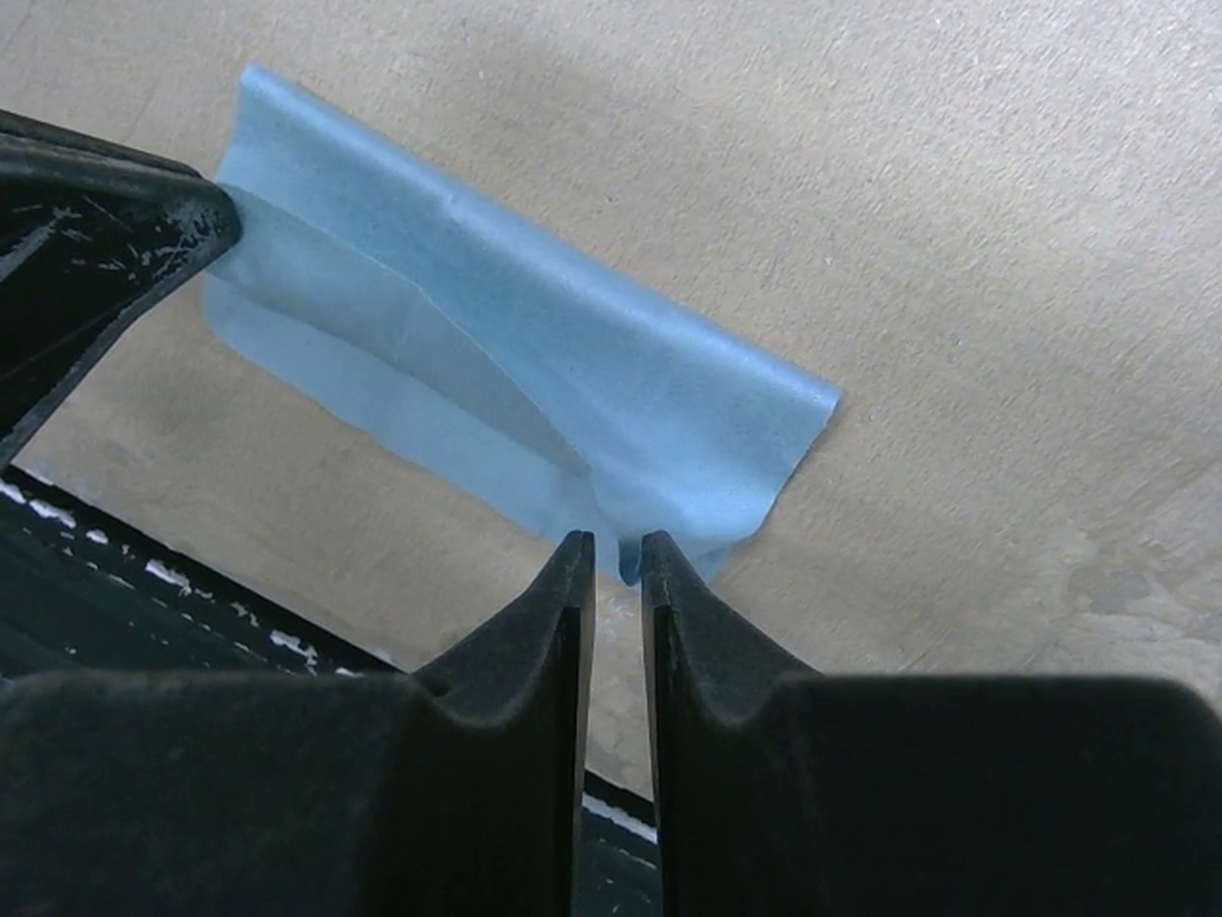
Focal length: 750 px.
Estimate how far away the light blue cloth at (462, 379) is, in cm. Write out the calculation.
Real span ≈ 6.2 cm
Edge pixels: (416, 462), (544, 232)
Span in pixels = sqrt((544 - 416)^2 + (462 - 232)^2) = 263 px
Depth = focal length * real span / span in pixels = 750 * 6.2 / 263 = 17.7 cm
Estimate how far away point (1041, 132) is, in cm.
13.9
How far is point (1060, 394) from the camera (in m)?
0.151
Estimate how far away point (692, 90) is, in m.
0.148
